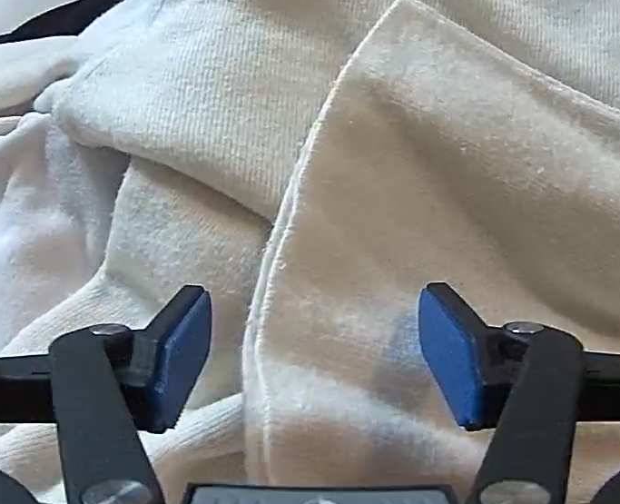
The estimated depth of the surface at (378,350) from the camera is 15.7 cm.
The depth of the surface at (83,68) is 20.8 cm.
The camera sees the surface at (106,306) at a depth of 19.5 cm.
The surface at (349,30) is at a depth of 19.6 cm.
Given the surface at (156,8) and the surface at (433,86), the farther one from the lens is the surface at (156,8).
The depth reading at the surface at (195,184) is 18.6 cm.
